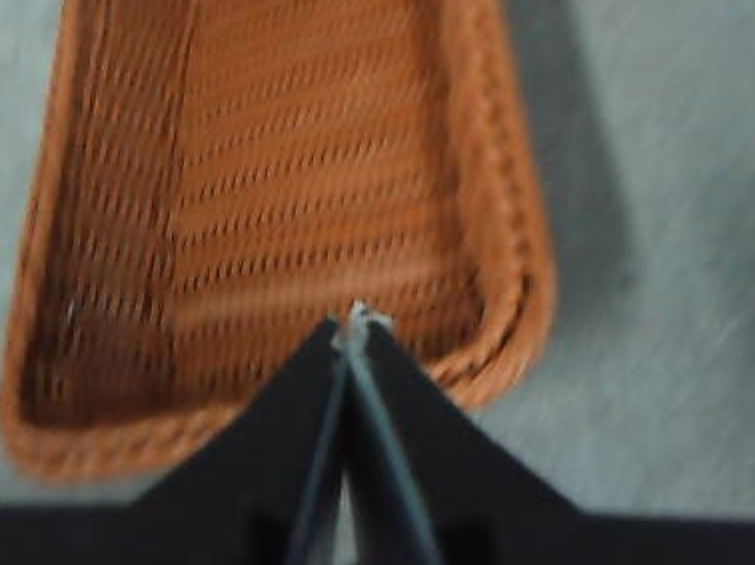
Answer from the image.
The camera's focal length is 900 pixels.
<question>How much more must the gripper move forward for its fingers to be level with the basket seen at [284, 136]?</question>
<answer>24.7 cm</answer>
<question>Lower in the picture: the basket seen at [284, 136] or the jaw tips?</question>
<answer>the jaw tips</answer>
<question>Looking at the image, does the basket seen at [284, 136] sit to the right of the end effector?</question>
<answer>no</answer>
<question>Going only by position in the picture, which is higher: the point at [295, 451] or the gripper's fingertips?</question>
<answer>the gripper's fingertips</answer>
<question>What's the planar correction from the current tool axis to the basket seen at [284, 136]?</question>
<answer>left 3.1 cm, down 5.6 cm</answer>
